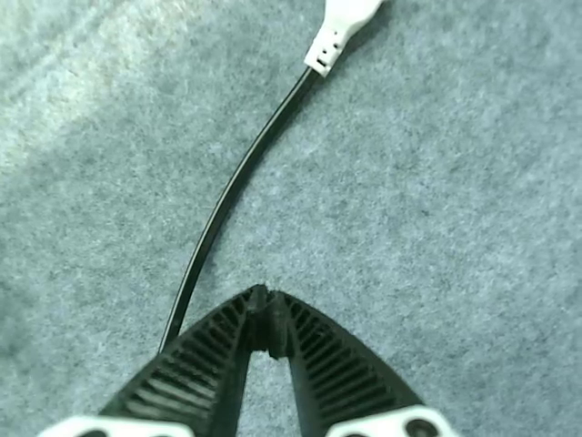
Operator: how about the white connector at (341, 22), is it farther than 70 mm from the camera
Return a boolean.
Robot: True
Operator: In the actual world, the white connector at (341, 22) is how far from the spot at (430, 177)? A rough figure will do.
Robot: 68 mm.
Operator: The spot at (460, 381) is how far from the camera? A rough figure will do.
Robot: 179 mm.
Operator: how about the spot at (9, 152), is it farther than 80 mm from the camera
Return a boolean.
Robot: True
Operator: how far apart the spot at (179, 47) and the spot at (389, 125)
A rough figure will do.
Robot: 85 mm.
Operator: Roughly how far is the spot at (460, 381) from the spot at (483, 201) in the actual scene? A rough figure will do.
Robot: 78 mm.
